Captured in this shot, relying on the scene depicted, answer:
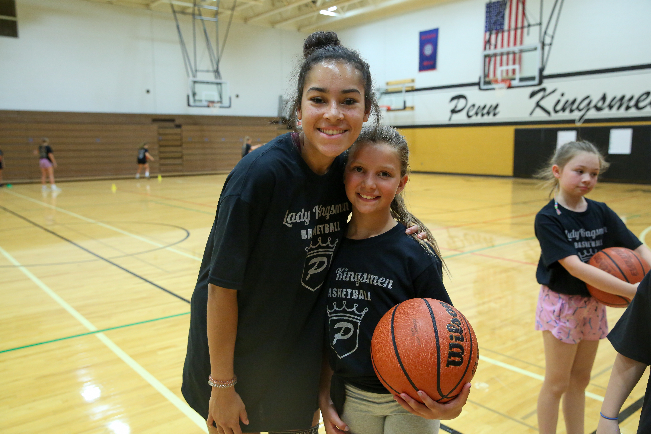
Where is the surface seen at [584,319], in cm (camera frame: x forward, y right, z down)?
(212, 111, 44)

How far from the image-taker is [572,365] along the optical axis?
2.16 meters

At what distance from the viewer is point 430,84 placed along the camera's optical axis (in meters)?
18.9

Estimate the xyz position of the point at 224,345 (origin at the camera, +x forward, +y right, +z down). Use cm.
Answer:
(131, -27, 34)

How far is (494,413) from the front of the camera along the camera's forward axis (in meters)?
2.60

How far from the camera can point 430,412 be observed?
1.29 meters

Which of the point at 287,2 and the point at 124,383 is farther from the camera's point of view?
the point at 287,2

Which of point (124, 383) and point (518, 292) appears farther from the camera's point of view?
point (518, 292)

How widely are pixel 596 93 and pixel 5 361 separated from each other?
15.8m

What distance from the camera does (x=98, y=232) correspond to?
7781mm

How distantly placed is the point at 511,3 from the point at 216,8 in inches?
421

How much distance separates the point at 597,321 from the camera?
2.12m

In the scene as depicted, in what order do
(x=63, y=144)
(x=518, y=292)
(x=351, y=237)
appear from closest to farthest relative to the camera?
(x=351, y=237) → (x=518, y=292) → (x=63, y=144)

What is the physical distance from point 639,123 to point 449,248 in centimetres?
1063

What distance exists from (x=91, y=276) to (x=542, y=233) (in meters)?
4.71

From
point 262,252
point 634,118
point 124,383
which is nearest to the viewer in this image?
point 262,252

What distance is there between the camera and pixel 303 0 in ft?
58.4

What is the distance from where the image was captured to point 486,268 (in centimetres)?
544

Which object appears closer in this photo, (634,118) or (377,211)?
(377,211)

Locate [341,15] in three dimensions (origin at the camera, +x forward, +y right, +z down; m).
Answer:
(20.19, 0.66, -8.28)

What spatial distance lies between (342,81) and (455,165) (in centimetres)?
1825

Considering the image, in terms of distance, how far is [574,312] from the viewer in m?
2.12

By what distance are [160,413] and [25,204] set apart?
34.6 ft
